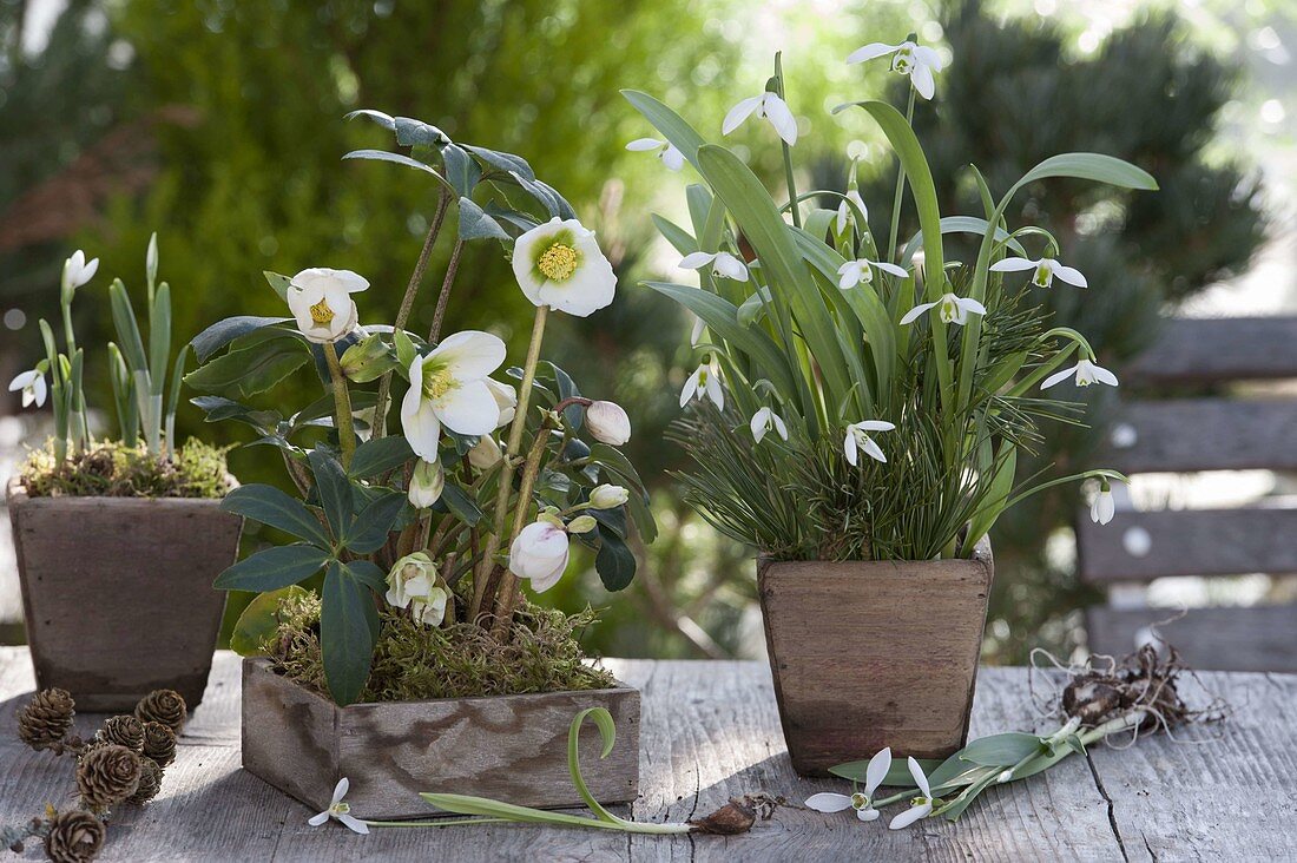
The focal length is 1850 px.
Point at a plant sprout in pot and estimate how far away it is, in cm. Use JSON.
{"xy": [869, 410], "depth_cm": 106.8}
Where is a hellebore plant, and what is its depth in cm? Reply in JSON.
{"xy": [451, 433], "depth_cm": 98.2}
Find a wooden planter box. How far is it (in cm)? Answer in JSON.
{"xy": [429, 748], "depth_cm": 101.0}
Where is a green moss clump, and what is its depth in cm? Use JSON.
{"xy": [446, 656], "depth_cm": 102.6}
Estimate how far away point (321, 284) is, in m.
0.97
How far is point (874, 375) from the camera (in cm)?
109.5
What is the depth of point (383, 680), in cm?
103.0
